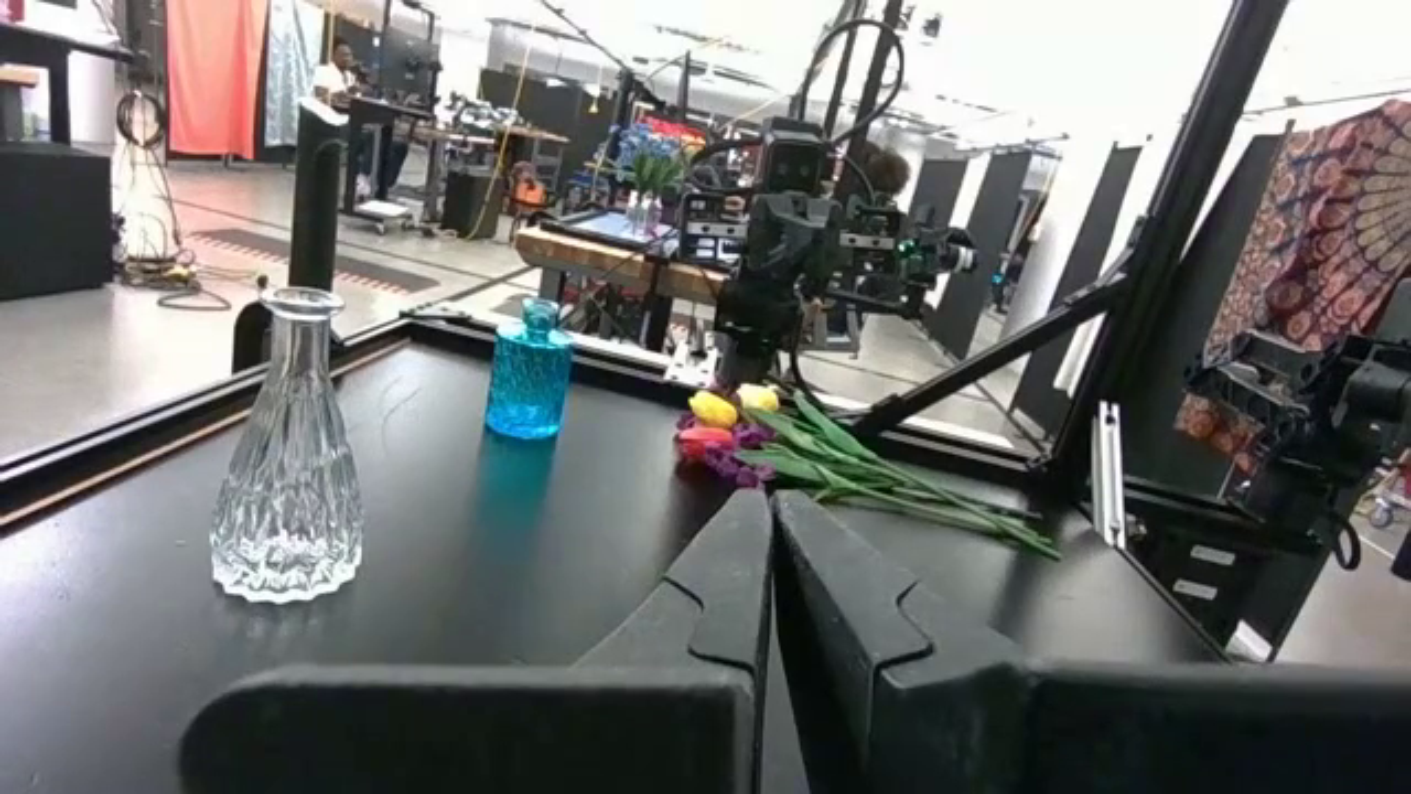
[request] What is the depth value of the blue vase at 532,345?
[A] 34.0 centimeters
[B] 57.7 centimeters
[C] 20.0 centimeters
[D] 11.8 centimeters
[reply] B
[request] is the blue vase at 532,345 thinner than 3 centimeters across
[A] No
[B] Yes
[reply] A
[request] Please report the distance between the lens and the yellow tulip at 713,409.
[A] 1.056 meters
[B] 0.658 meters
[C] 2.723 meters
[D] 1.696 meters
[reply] B
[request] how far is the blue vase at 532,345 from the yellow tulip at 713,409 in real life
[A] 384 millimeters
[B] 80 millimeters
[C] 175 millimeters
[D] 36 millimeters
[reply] C
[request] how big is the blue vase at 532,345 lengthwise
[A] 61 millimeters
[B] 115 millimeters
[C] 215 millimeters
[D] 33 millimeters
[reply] B
